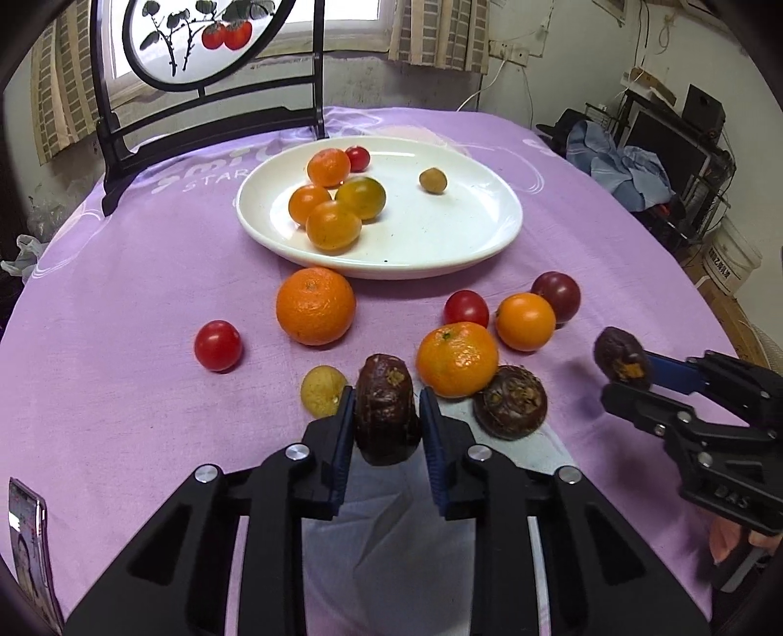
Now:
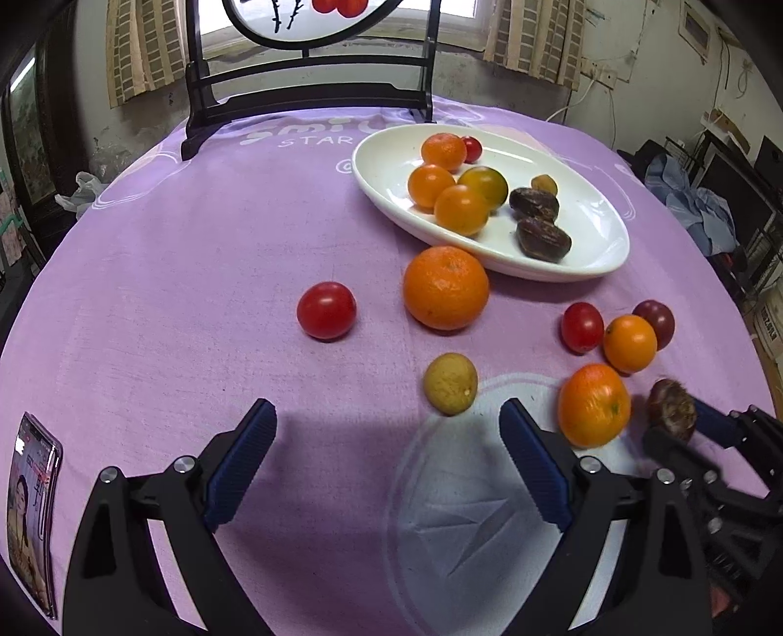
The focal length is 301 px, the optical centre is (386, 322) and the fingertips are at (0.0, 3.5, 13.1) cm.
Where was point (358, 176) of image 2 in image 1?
[239, 213]
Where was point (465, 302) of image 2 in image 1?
[326, 318]
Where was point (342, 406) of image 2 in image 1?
[240, 427]
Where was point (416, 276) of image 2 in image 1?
[281, 302]
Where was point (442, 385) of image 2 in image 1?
[311, 397]
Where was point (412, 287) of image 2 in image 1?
[280, 313]
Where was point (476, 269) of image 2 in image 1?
[336, 284]
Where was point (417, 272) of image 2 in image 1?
[281, 299]
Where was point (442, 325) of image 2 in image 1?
[315, 341]
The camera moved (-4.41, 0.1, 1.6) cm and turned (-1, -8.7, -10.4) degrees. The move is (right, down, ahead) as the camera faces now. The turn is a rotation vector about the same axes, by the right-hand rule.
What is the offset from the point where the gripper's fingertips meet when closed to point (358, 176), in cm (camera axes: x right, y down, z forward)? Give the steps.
Match in image 1: (239, 213)
Lens distortion: too large to triangulate
Depth ~ 19.2 cm
Right of the camera ~ -2.0 cm
Down from the camera ~ -10.2 cm
From the fingertips = (right, down, depth) - fingertips = (-2.0, -10.2, 19.2) - (0.0, 3.5, 13.1) = (-2.0, -13.7, 6.1) cm
Would the fingertips close on that exact spot? no
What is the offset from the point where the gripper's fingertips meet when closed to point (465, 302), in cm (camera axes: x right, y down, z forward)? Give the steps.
Match in image 1: (326, 318)
Lens distortion: small
With the camera's turn undone = (326, 318) rotated by (1, 8.7, 10.4) degrees = (374, 306)
Shift in x = 374 - 465 = -91 px
Pixels from centre = 374 - 386 = -12 px
Depth = (focal length * move right - pixels from centre * move ahead) / shift = (301 * (-4.41) - (-12) * 1.6) / (-91) = (-1327.41 - (-19.2)) / (-91) = -1308.21 / (-91) = 14.4 cm
Right of the camera = (x - centre x) * depth / focal length = (465 - 386) * 14.4 / 301 = 3.8 cm
Down from the camera = (y - centre y) * depth / focal length = (302 - 322) * 14.4 / 301 = -1.0 cm
From the fingertips = (right, down, depth) - fingertips = (3.8, -1.0, 14.4) - (0.0, 3.5, 13.1) = (3.8, -4.5, 1.3) cm
Would the fingertips close on that exact spot? no
